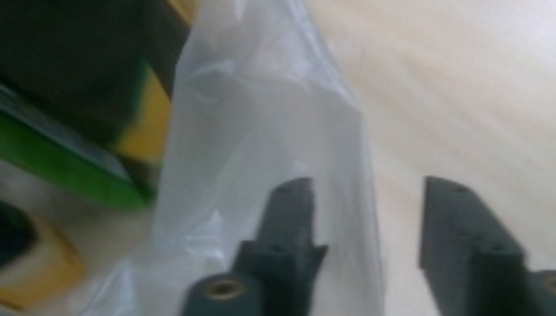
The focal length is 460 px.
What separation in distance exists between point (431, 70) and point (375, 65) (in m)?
0.029

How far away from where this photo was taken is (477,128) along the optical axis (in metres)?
0.210

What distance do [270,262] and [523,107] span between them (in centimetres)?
18.9

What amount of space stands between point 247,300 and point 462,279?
0.037 meters

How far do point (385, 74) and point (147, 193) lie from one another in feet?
0.433

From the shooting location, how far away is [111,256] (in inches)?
8.51

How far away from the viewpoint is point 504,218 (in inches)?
7.28

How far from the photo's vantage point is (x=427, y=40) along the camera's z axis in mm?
243

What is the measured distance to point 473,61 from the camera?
232 mm

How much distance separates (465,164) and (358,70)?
7.5 centimetres

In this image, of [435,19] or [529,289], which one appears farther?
[435,19]

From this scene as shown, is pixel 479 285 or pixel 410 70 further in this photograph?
pixel 410 70

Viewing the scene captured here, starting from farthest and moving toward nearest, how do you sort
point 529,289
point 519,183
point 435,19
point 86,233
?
1. point 435,19
2. point 86,233
3. point 519,183
4. point 529,289

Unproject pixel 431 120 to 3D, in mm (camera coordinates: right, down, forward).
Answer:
(75, -18, 216)

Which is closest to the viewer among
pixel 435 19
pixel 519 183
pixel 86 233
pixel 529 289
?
pixel 529 289

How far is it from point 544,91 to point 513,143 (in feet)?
0.122

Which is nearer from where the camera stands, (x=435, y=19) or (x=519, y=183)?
(x=519, y=183)

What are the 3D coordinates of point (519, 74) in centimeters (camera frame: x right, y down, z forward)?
(12.4, -4.3, 22.3)

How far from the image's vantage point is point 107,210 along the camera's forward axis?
0.745ft

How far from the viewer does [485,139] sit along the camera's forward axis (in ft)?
0.675

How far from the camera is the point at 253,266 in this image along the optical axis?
7.3 cm

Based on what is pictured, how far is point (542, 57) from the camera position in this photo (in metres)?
0.227

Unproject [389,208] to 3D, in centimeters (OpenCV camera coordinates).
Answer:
(4.9, 2.2, 19.5)
